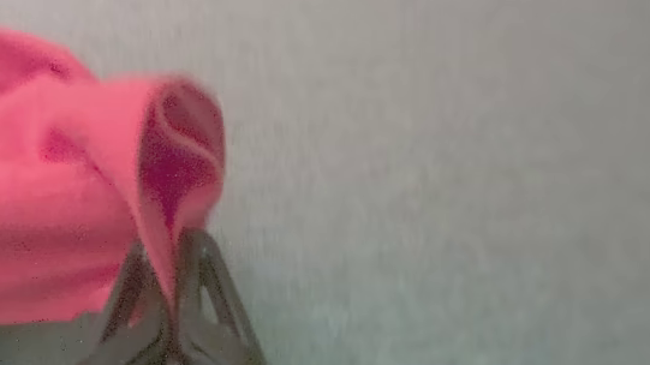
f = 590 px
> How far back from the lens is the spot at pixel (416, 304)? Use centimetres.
18.4 centimetres.
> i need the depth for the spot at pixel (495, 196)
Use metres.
0.209 metres.
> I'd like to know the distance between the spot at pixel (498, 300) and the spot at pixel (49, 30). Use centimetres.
23.6 centimetres.
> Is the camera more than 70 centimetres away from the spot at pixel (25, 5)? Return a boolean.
False
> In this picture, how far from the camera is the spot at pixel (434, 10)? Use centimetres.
27.8 centimetres.
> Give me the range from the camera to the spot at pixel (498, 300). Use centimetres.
18.6 centimetres.
